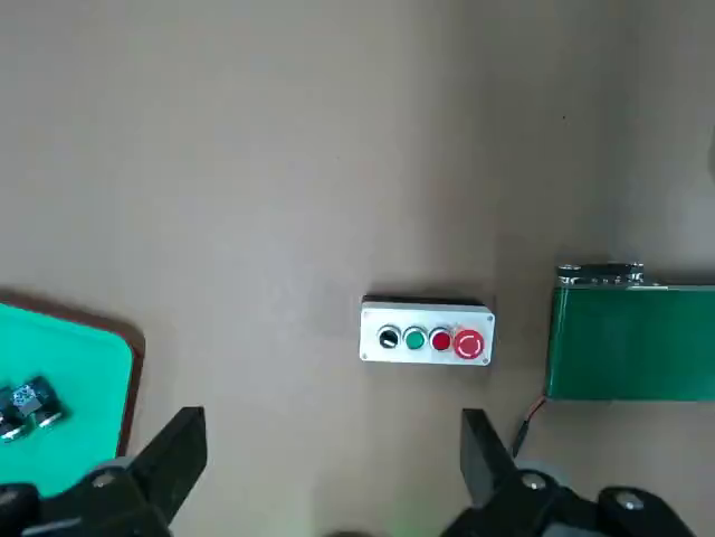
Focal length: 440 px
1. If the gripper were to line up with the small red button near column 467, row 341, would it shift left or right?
Right
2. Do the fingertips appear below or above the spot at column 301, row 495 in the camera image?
Above
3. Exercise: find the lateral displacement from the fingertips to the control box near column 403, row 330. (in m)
Right 0.058 m
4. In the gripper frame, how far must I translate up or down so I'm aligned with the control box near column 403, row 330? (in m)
Down 0.070 m
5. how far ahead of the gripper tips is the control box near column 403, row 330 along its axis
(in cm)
39.1 cm
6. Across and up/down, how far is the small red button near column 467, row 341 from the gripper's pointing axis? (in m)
Right 0.136 m / down 0.081 m
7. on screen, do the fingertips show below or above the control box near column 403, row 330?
Below
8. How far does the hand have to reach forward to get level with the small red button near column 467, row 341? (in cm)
37.9 cm
